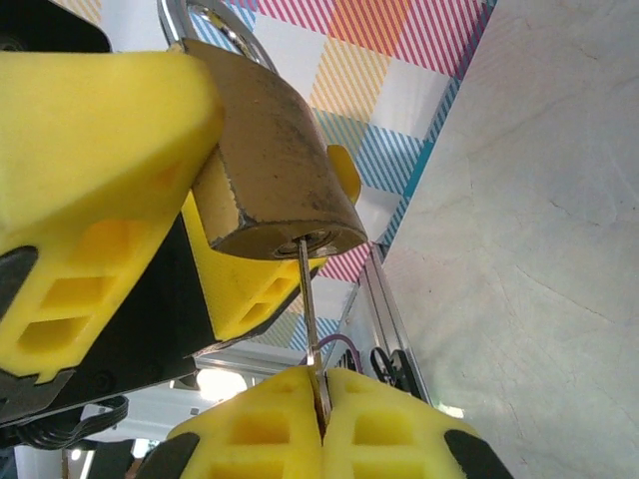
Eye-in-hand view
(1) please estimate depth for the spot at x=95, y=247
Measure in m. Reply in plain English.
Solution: Seen from the camera, the spot at x=95, y=247 lies at a depth of 0.064 m.
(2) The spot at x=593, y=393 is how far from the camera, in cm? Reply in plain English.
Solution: From where the picture was taken, the spot at x=593, y=393 is about 21.6 cm away.
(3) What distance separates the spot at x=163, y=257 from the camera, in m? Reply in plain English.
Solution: The estimated depth of the spot at x=163, y=257 from the camera is 0.132 m.
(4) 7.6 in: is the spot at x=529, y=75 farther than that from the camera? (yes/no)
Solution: Yes.
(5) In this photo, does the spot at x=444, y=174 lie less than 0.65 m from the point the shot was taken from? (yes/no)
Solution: Yes.
